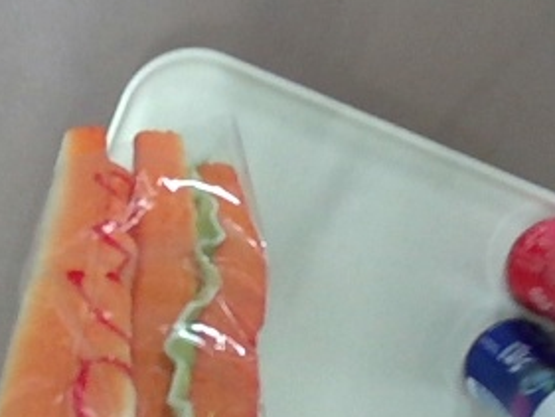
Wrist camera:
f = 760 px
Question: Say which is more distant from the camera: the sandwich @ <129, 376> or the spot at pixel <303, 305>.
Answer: spot at pixel <303, 305>

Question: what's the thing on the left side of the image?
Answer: plastic-wrapped sandwich-style bread

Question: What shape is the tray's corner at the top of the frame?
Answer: It's rounded.

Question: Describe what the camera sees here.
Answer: A pale tray on a grey surface holds plastic-wrapped bread with red and green filling or topping on the left, with a red object and a dark blue object at the right edge.

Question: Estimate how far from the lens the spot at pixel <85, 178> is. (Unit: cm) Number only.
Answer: 17.9

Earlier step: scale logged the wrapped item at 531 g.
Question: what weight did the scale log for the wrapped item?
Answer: The scale logged 531 g.

